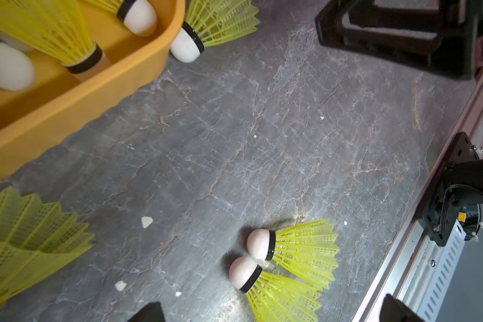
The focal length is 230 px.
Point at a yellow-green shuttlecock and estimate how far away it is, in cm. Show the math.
Position in the image: (283, 300)
Opposite edges: (253, 314), (306, 284)
Span in the image = √((306 - 253)² + (314 - 284)²) = 61 px
Physical span ≈ 5.1 cm
Distance from the camera = focal length × physical span / span in the image = 230 × 5.1 / 61 = 19.2 cm
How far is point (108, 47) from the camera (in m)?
0.19
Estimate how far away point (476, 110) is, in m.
0.46
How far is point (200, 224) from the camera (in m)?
0.21
